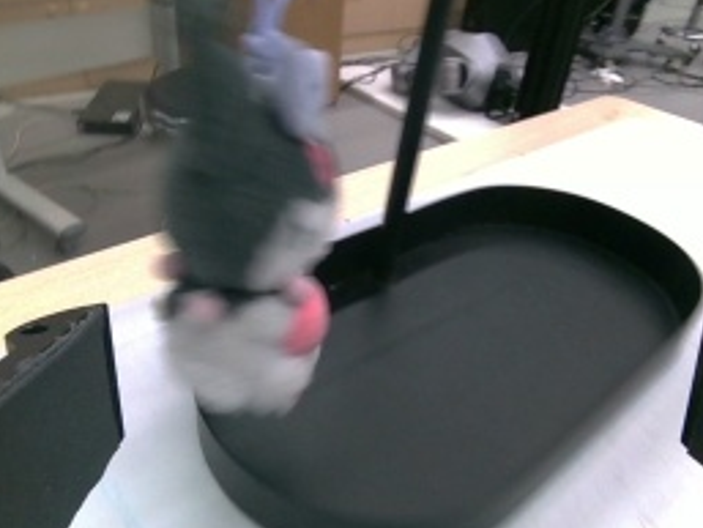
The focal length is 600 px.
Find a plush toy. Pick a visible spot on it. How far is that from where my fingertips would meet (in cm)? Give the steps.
Where the fingertips would meet: pixel (392, 337), depth: about 11.4 cm
Plush toy: pixel (250, 201), depth: about 16.6 cm
Forward = object depth - fingertip depth = 16.6 - 11.4 = 5.2 cm
Right of the fingertips: about -3.5 cm
Down from the fingertips: about -3.5 cm
Distance = sqrt(forward^2 + right^2 + down^2) = sqrt(5.2^2 + (-3.5)^2 + (-3.5)^2) = 7.2 cm
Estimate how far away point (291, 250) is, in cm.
17.6
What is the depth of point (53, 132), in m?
2.055
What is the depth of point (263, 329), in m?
0.186
